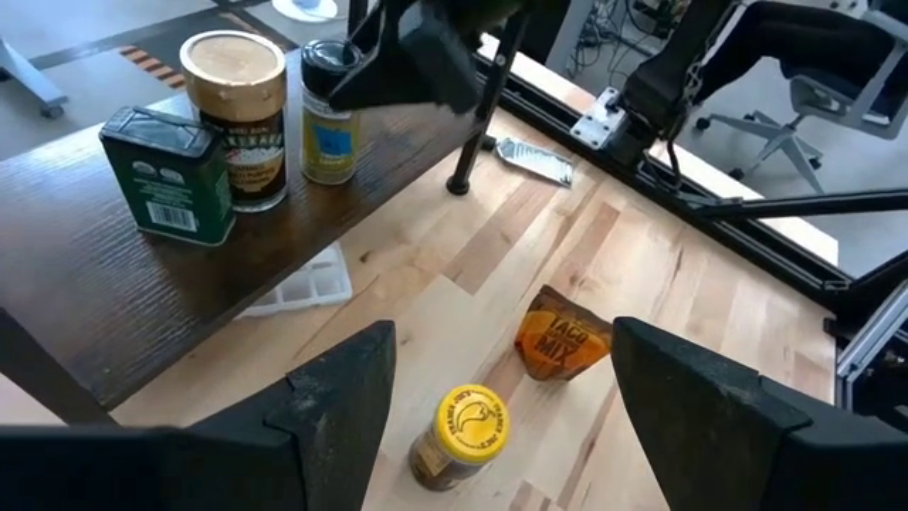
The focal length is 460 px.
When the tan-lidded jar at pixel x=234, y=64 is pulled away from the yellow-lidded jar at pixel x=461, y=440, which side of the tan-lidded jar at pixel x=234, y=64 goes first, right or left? left
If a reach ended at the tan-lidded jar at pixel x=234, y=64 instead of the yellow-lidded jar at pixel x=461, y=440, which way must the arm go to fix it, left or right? right
